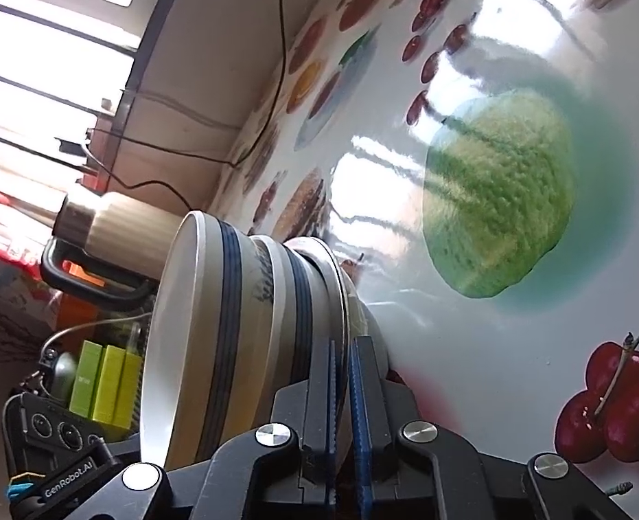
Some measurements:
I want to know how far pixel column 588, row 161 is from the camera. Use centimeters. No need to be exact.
approximately 11 centimeters
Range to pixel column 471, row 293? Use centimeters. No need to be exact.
approximately 14 centimeters
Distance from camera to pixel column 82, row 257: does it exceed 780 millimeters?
no
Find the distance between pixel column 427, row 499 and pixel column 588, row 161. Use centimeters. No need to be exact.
approximately 11 centimeters
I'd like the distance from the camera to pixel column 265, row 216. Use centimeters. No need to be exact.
approximately 39 centimeters
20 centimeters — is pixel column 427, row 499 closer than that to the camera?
yes
